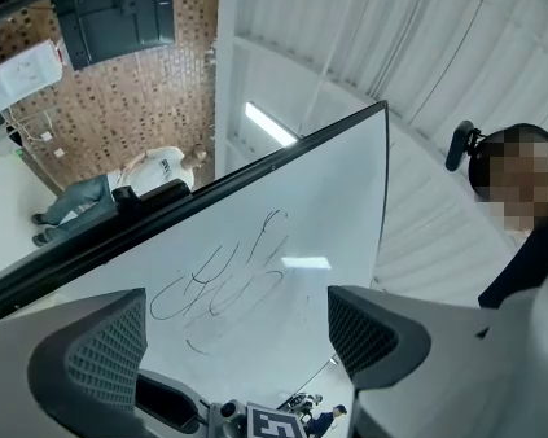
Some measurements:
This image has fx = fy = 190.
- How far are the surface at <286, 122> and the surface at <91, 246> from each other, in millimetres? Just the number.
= 2401
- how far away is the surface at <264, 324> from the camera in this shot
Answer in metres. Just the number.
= 0.374
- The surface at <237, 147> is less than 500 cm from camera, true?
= yes
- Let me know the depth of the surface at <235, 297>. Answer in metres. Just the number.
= 0.287
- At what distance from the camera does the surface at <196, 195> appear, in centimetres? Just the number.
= 19.3
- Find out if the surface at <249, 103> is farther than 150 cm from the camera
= yes
